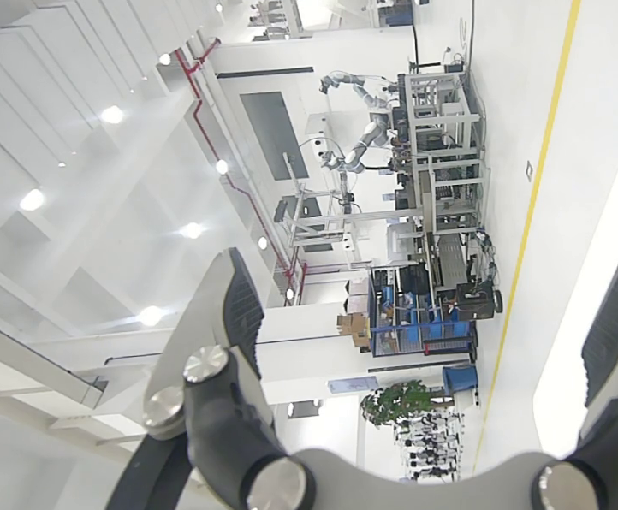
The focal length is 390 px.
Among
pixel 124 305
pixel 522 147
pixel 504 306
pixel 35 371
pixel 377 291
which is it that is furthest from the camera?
pixel 377 291

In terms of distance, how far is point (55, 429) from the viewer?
5.396m

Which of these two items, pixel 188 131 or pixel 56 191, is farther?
pixel 188 131

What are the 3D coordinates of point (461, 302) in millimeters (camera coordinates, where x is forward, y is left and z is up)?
(3980, -1689, -533)

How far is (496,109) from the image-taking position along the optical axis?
10.064 ft

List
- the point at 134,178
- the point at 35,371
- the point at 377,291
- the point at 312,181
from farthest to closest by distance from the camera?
1. the point at 312,181
2. the point at 377,291
3. the point at 134,178
4. the point at 35,371

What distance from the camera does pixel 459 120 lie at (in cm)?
362.2

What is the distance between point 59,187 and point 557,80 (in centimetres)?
490.0

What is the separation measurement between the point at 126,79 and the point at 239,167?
3.076m

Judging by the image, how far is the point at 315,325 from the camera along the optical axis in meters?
6.858

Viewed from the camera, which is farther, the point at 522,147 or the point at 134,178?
the point at 134,178

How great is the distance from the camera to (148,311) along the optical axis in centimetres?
601.4

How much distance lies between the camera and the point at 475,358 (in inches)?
216.96

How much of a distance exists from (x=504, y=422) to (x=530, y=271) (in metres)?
2.319

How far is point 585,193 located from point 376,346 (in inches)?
188.28

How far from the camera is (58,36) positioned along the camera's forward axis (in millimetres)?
3712

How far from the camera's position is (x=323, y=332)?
6.771m

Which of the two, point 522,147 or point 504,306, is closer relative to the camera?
point 522,147

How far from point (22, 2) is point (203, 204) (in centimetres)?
302.2

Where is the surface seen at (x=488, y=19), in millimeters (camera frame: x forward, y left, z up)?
(2965, -1580, 2138)

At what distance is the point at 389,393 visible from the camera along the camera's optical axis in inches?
247.87

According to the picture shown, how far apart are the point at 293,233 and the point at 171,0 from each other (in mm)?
3709

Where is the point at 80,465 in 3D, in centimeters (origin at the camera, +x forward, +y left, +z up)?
(556.0, 238.9, -235.1)
